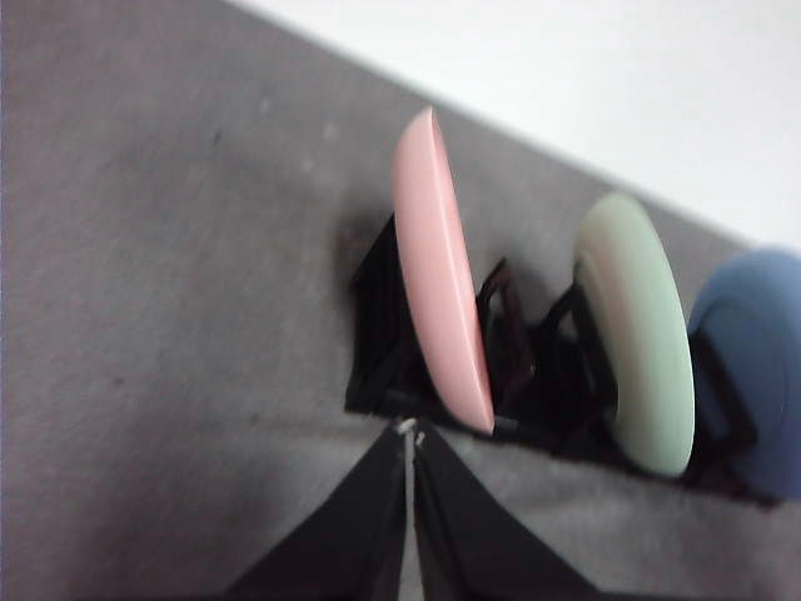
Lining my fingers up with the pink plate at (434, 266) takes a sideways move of 0.4 in to the right.
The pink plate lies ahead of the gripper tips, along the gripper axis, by 5.8 in.
